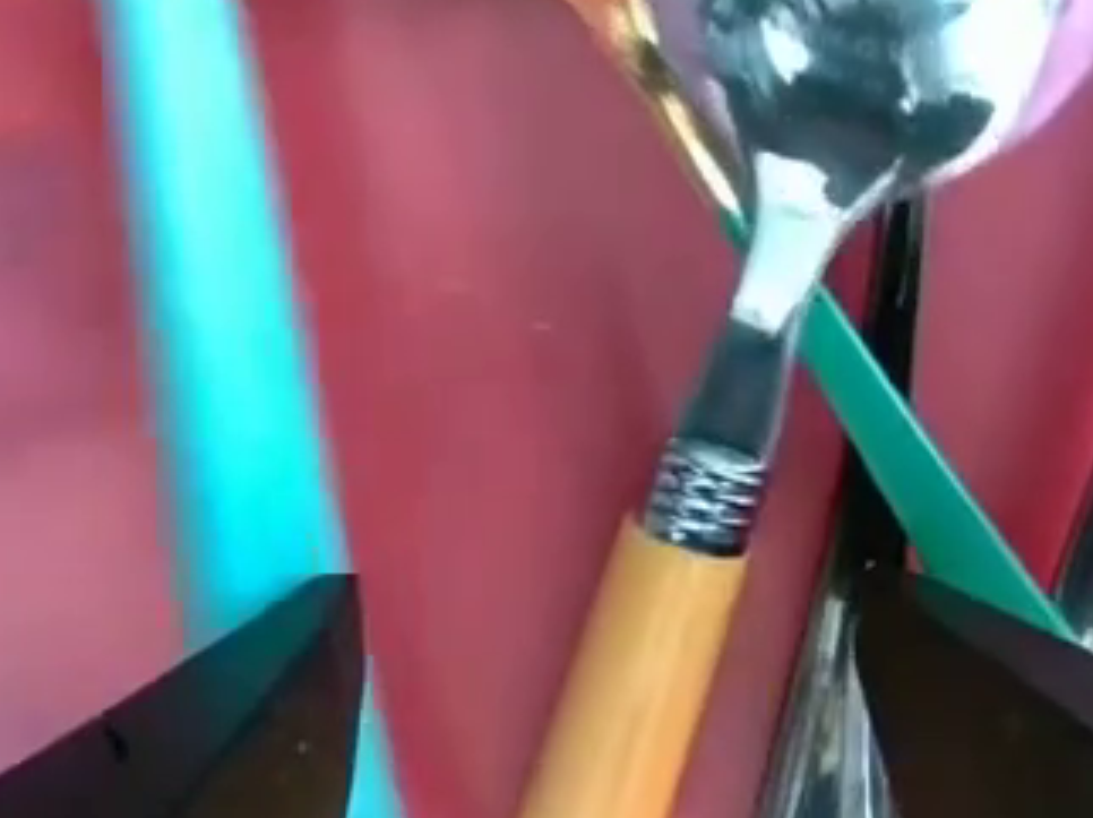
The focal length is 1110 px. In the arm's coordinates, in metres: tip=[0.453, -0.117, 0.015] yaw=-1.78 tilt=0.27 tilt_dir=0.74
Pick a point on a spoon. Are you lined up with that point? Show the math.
Spoon: at (870, 11)
Where the gripper would land: (638, 632)
Offset right in the image ~ 0.017 m
Offset up in the image ~ 0.055 m
Image right, in the arm's axes = (cos(yaw), sin(yaw)) = (cos(-1.78), sin(-1.78)) = (-0.208, -0.978)
Image up, in the arm's axes = (-sin(yaw), cos(yaw)) = (0.978, -0.208)
Move = offset right * image right + offset up * image up = 0.017 * (-0.208, -0.978) + 0.055 * (0.978, -0.208) = (0.050, -0.028) m
Goal = tip + move = (0.453, -0.117) + (0.050, -0.028) = (0.503, -0.145) m
Distance to move = sqrt(0.050**2 + (-0.028)**2) = 0.057 m
Lined up (within 0.02 m)? 0.057 >= 0.02, so no
